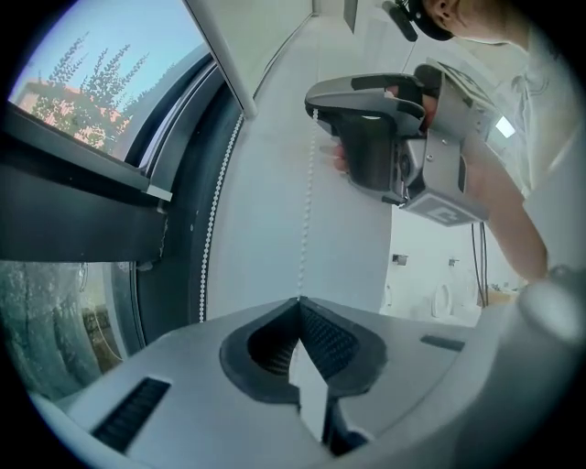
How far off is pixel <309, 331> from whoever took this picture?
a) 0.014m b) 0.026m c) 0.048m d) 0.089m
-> d)
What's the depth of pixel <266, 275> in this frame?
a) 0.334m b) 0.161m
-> b)
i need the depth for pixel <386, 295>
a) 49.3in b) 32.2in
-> a)
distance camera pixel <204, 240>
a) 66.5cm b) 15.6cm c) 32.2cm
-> b)
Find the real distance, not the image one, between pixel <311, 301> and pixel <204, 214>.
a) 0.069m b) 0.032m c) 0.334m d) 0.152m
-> d)
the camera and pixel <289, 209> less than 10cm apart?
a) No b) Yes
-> a)
